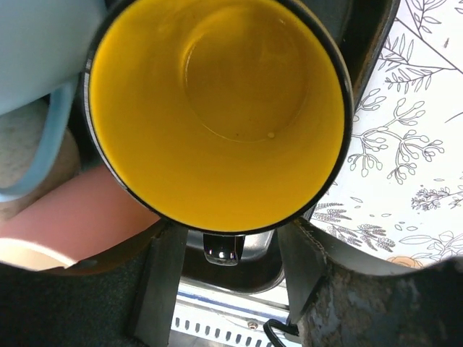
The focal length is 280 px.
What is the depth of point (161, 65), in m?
0.130
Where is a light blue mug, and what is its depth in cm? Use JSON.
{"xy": [45, 34], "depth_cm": 11.8}
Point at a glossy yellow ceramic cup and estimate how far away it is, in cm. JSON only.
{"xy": [219, 99], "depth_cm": 16.1}
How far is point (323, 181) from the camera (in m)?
0.094
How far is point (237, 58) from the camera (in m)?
0.148
